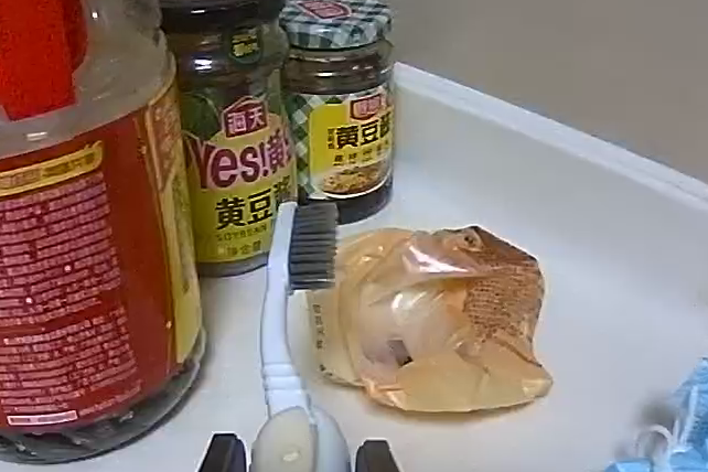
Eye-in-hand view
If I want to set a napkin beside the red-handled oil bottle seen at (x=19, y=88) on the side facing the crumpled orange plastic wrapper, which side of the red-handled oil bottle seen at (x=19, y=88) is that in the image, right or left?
right
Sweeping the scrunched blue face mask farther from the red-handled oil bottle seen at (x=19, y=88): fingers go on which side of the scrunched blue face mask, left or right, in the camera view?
left
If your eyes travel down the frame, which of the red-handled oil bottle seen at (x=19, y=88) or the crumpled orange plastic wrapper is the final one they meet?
the crumpled orange plastic wrapper
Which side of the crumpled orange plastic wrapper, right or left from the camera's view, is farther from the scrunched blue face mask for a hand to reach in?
left
